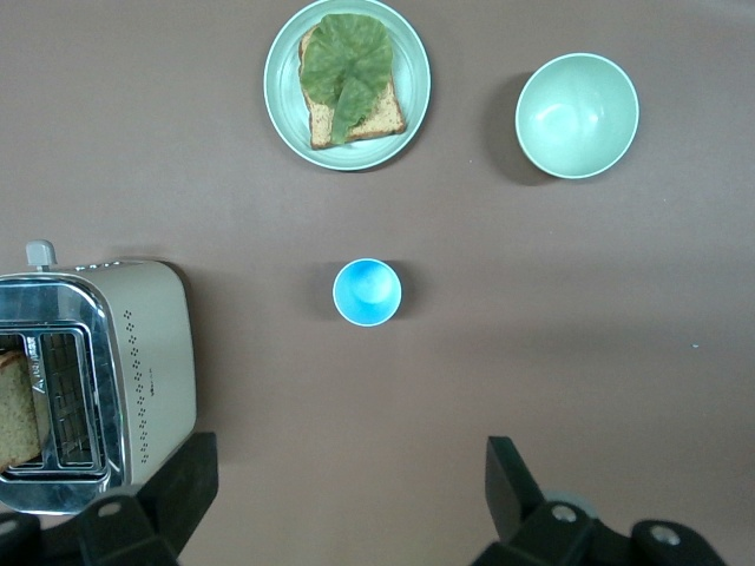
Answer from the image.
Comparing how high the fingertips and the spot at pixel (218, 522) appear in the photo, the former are higher.
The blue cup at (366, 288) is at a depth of 58.4cm.
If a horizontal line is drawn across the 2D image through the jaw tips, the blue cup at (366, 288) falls above it.
